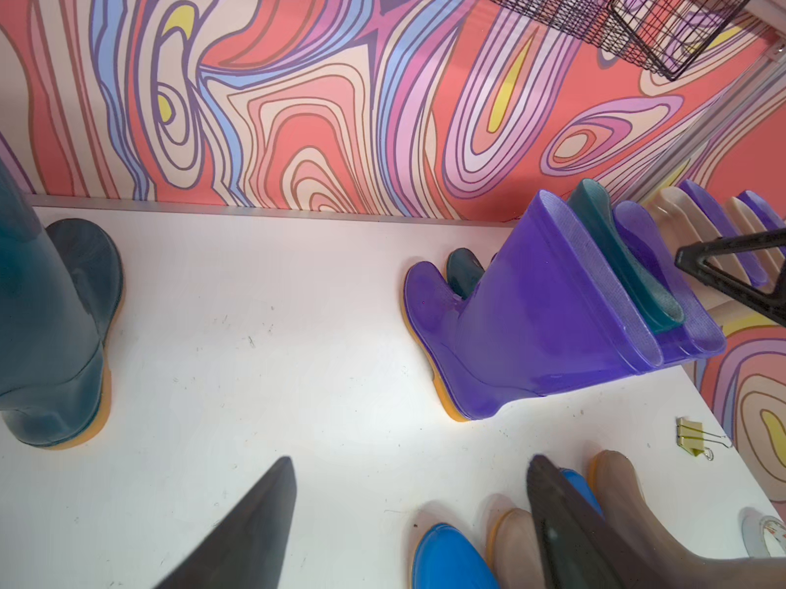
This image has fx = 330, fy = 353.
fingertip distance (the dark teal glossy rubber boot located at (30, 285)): 28.1 centimetres
